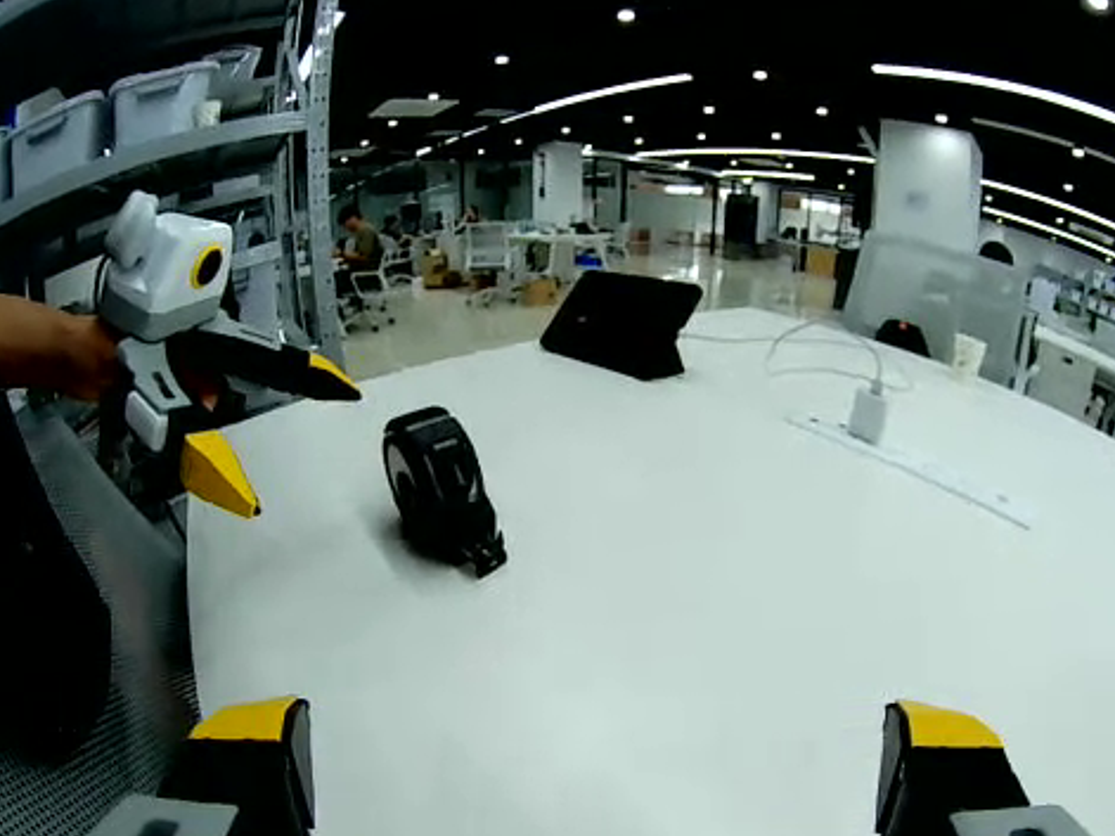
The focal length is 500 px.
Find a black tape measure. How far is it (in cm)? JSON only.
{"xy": [436, 484], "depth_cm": 29.1}
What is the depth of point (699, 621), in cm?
26.8
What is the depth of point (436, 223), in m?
4.945
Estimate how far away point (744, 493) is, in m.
0.388
